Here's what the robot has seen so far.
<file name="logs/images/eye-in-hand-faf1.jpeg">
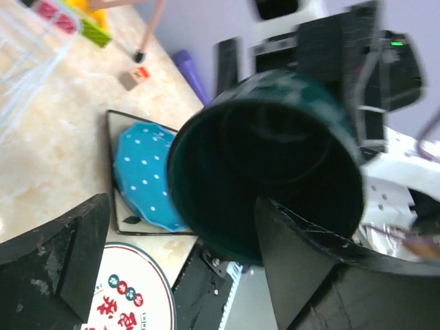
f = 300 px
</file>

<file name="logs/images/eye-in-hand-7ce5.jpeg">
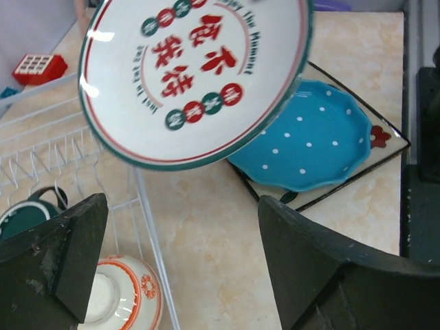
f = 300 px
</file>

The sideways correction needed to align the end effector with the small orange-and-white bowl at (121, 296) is 6.1 cm to the left.
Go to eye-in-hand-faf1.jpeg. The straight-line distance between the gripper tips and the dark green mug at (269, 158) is 7.4 cm.
